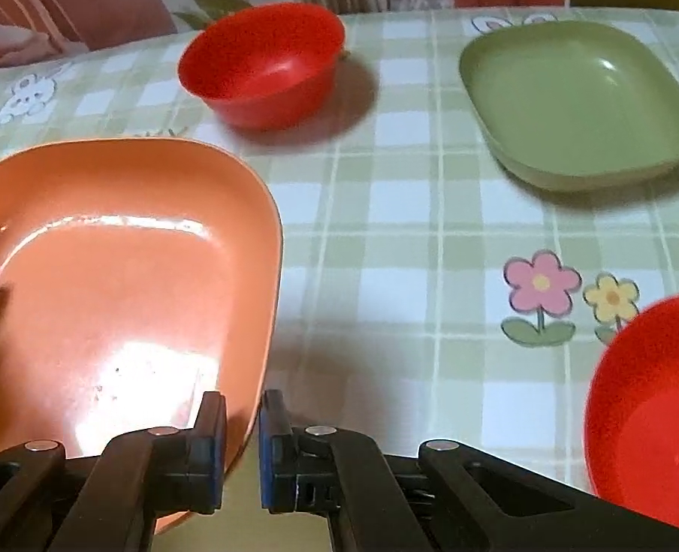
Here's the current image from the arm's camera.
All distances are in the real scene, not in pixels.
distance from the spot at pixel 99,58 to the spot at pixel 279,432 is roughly 53.3 cm
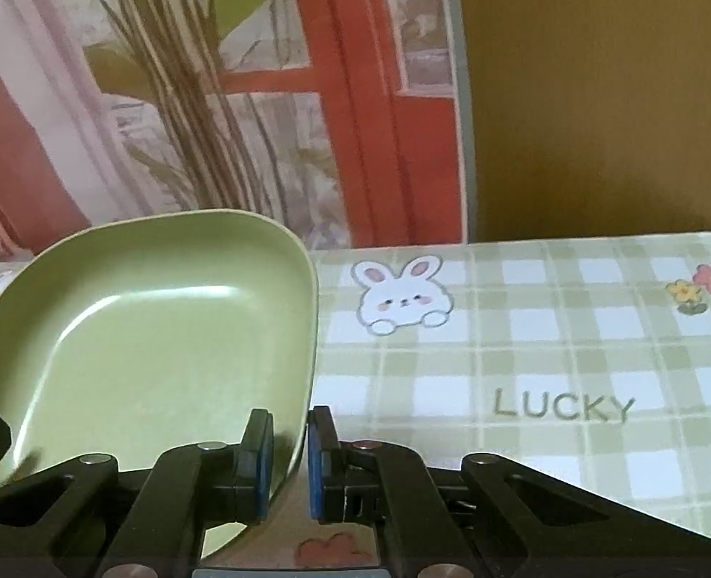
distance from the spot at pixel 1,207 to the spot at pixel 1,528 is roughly 61.6 cm
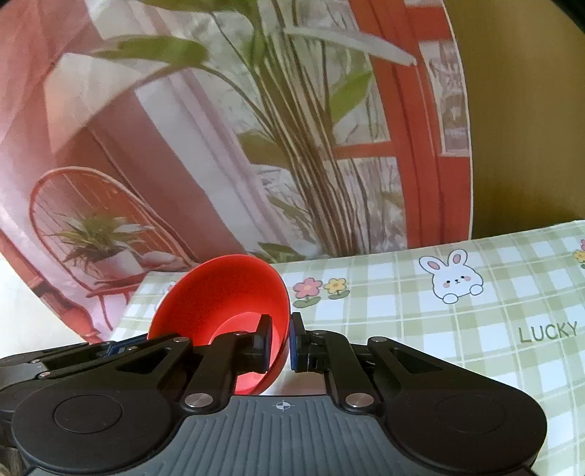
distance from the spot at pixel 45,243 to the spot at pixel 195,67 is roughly 62.5 cm
